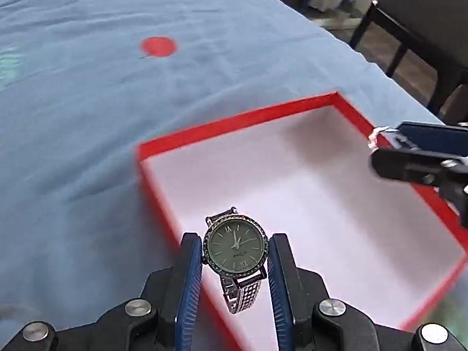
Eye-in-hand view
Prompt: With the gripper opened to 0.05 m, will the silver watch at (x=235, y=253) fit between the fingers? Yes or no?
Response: Yes.

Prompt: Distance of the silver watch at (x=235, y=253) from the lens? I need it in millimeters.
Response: 115 mm.

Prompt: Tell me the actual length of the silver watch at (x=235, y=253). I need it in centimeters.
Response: 3.2 cm.

